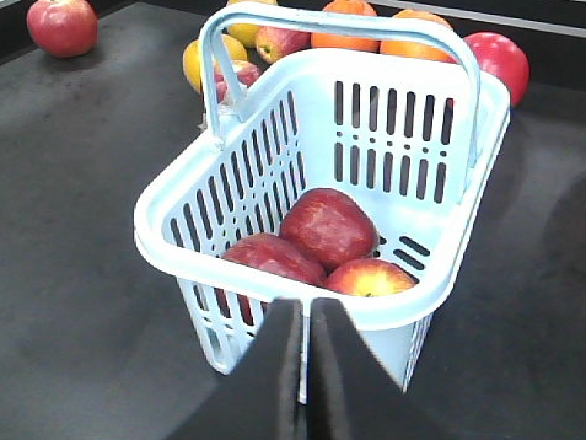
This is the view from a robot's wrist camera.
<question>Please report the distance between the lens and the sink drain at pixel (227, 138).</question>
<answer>I don't see a sink drain.</answer>
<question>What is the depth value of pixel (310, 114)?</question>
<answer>22 in.</answer>
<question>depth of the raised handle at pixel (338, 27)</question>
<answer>14 in.</answer>
